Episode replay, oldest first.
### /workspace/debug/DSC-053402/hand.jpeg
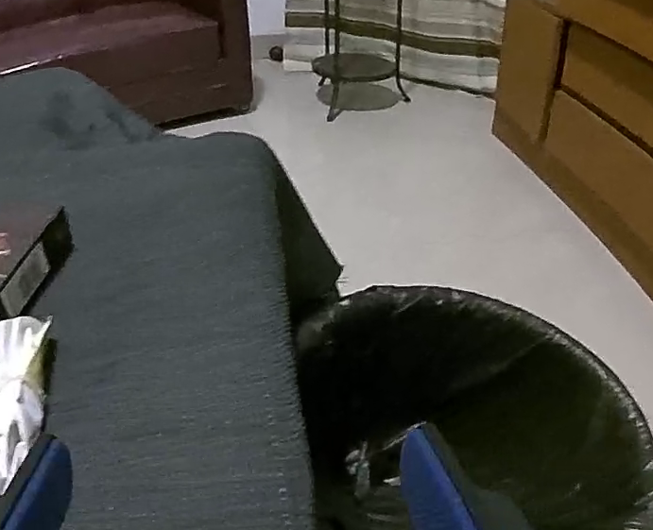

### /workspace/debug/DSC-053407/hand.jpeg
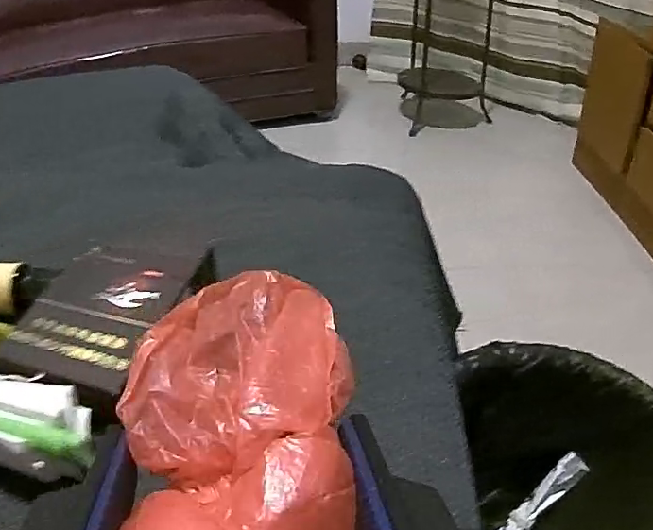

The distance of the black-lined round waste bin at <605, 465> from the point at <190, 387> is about 36.2 centimeters.
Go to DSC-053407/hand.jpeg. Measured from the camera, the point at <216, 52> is 159.0 centimeters away.
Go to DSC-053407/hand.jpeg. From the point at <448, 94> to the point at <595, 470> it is 160.7 centimeters.
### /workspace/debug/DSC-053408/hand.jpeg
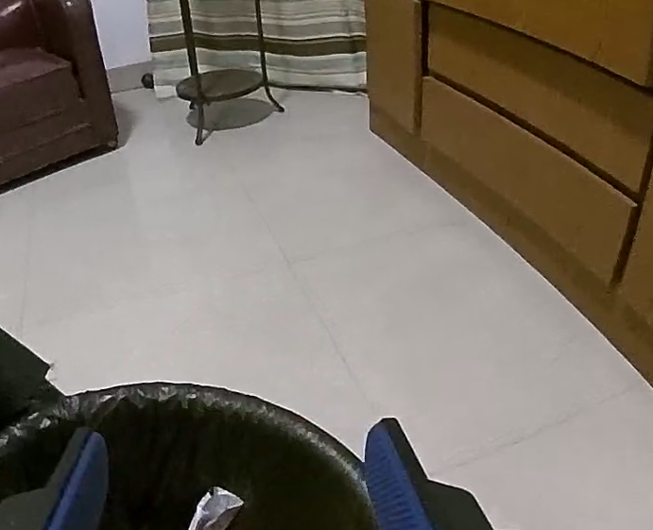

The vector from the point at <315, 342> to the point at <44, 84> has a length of 112.1 centimeters.
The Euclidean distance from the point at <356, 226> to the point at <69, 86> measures 94.3 centimeters.
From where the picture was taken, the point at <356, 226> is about 132.7 centimeters away.
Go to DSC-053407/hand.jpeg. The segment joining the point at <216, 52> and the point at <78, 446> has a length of 161.0 centimeters.
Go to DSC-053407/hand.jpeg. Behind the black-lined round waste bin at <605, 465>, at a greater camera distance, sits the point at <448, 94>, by 144.0 centimeters.
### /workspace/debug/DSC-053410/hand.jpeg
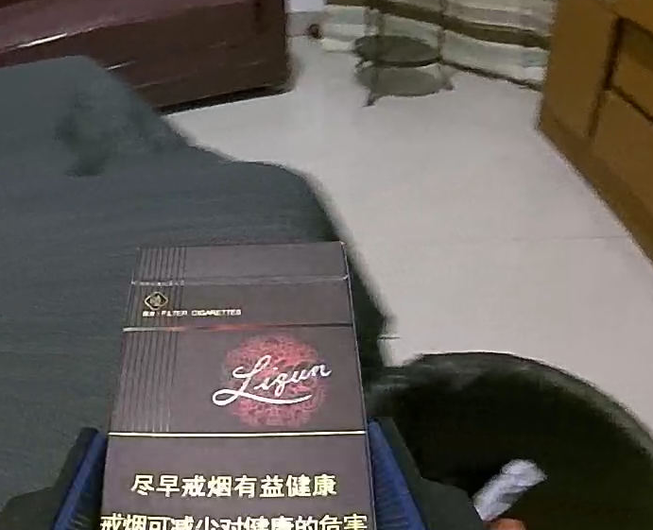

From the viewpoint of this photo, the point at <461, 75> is 198.0 centimeters away.
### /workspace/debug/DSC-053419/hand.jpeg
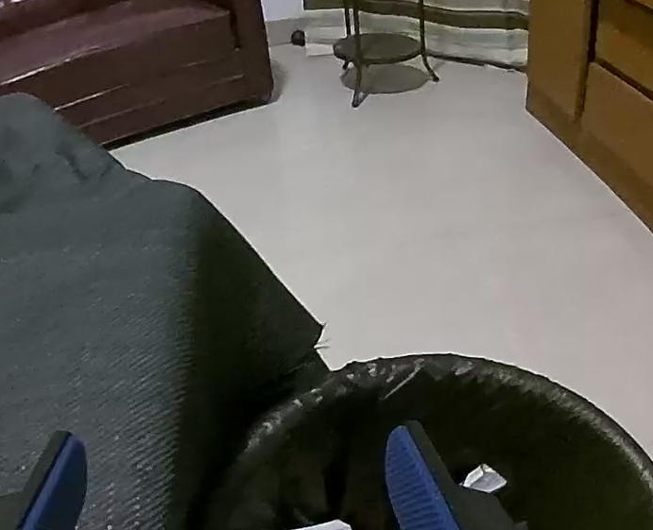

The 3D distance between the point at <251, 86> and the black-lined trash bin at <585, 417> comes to 159.5 centimeters.
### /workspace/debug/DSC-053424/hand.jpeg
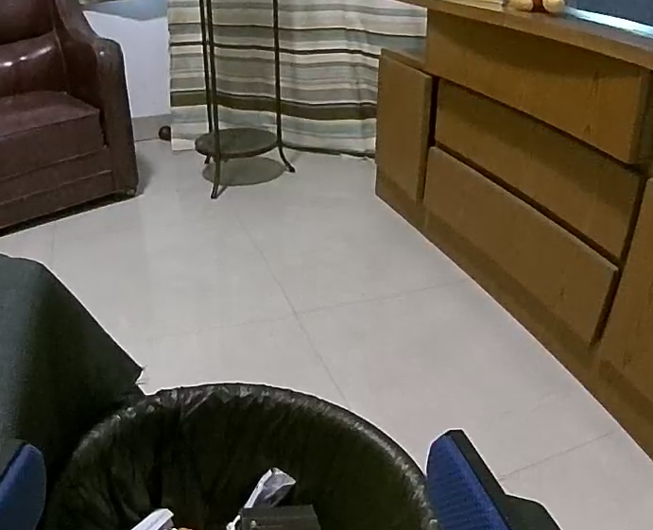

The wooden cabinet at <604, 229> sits 97.6 centimeters from the camera.
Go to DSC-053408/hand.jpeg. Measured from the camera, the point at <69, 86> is 152.8 centimeters away.
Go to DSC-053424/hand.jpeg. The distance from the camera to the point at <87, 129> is 164.7 centimeters.
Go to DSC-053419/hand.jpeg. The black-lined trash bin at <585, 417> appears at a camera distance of 28.3 centimeters.
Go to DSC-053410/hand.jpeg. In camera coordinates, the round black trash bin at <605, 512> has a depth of 30.8 centimeters.
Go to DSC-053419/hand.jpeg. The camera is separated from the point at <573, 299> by 102.3 centimeters.
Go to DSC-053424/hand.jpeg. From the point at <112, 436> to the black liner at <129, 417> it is 1.9 centimeters.
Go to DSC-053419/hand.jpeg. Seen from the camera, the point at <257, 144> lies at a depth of 157.4 centimeters.
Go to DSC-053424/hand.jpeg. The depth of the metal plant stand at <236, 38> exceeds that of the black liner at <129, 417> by 160.7 centimeters.
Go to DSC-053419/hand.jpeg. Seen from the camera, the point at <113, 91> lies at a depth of 152.2 centimeters.
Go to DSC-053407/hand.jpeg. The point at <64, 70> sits 143.0 centimeters from the camera.
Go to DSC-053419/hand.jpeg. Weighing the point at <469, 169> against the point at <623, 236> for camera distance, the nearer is the point at <623, 236>.
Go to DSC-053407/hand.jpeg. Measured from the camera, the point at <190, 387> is 10.7 centimeters away.
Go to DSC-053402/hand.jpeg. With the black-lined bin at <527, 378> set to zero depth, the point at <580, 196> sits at 97.9 centimeters.
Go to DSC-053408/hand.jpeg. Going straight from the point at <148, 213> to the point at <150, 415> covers 118.2 centimeters.
